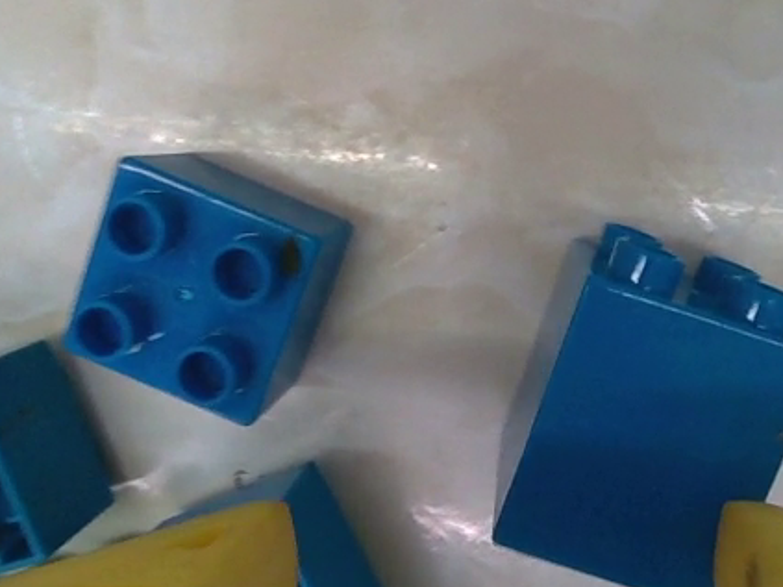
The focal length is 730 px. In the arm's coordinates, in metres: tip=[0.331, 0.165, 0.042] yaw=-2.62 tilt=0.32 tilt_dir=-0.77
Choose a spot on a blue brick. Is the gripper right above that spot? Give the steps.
Blue brick: at (669, 386)
Spot straight below the gripper: (507, 535)
Error right in the picture: about 0.020 m
Error up in the picture: about 0.021 m
Picture right, in the arm's axes = (cos(yaw), sin(yaw)) = (cos(-2.62), sin(-2.62)) = (-0.867, -0.498)
Picture up, in the arm's axes = (-sin(yaw), cos(yaw)) = (0.498, -0.867)
Move = error right * picture right + error up * picture up = 0.020 * (-0.867, -0.498) + 0.021 * (0.498, -0.867) = (-0.007, -0.028) m
Target = tip + move = (0.331, 0.165) + (-0.007, -0.028) = (0.324, 0.137) m
Length of the move = sqrt((-0.007)^2 + (-0.028)^2) = 0.029 m
Lined up (within 0.02 m)? 0.029 >= 0.02, so no
